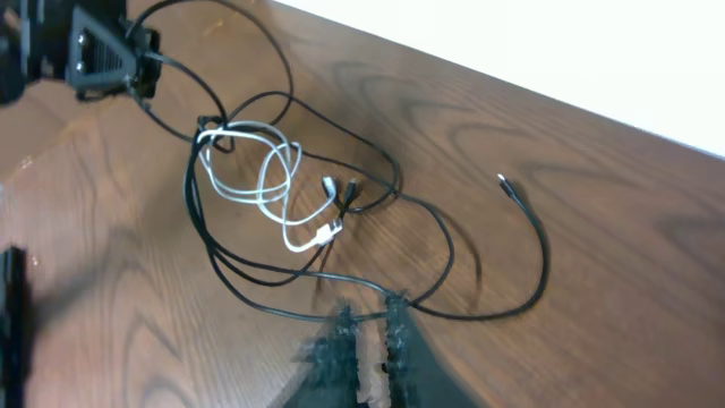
Question: Compare the spot at pixel <445, 355> with the spot at pixel <415, 58>: which one is closer to the camera?
Answer: spot at pixel <445, 355>

Question: Out of the spot at pixel <205, 349> and the spot at pixel <92, 162>, which is closer in?
Answer: spot at pixel <205, 349>

Question: Along the viewing direction, how far away is the spot at pixel <655, 34> in millimetres?
Answer: 315

Question: distance camera the spot at pixel <255, 185>
Report lengths in millimetres.
Answer: 544

Question: quick q: the spot at pixel <431, 47> under 810 millimeters from the cam? (yes/no)
Answer: yes

